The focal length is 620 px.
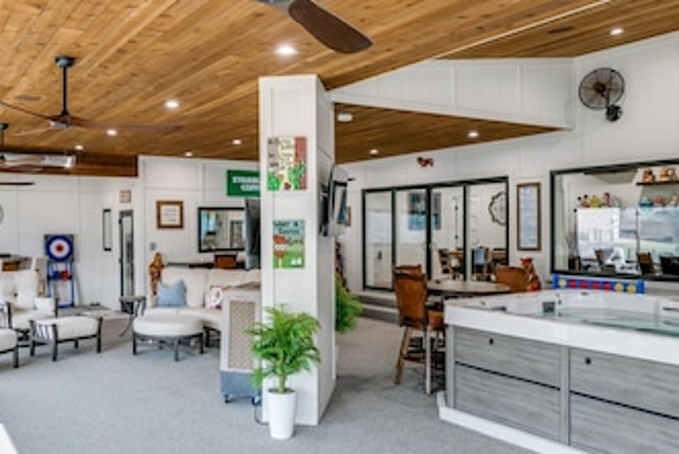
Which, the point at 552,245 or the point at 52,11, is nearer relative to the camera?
the point at 52,11

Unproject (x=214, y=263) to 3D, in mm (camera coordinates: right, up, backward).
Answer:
(-2192, -637, -10537)

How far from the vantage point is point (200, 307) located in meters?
7.96

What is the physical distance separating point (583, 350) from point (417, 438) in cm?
129

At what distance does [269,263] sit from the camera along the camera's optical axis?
15.8 feet

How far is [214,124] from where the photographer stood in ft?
23.6

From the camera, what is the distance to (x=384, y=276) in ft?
35.0

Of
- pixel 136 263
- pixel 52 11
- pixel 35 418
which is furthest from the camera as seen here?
pixel 136 263

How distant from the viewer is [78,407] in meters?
5.06

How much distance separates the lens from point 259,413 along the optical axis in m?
4.98

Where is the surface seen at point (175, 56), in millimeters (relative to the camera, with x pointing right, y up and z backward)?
(-1176, 1208, -4309)

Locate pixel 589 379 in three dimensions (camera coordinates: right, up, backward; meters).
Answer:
(1.55, -0.95, -4.04)

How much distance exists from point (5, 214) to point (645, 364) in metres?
10.3

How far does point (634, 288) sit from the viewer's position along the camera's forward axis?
20.7 ft

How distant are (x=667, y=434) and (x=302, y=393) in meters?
2.38

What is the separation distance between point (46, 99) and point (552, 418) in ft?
16.7

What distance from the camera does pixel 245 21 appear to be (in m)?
3.58

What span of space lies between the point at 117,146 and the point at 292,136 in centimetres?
533

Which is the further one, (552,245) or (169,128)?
(552,245)

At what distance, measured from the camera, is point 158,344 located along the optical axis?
762cm

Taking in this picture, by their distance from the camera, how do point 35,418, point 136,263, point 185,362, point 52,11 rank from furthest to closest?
point 136,263 → point 185,362 → point 35,418 → point 52,11

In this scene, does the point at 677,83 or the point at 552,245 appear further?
the point at 552,245

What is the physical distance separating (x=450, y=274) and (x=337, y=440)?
206 inches
